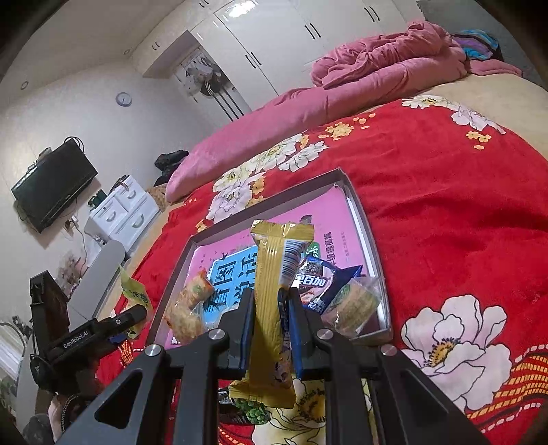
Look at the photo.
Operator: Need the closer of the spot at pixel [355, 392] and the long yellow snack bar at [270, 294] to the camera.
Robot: the spot at pixel [355, 392]
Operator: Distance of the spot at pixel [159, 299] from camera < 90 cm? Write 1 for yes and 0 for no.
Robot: 1
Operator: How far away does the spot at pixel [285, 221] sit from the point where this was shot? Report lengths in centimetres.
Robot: 30.5 cm
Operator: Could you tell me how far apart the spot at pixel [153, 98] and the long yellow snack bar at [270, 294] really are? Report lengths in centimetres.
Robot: 331.7 cm
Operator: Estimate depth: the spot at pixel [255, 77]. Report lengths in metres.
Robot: 1.983 m
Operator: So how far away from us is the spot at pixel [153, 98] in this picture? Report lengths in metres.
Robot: 2.126 m
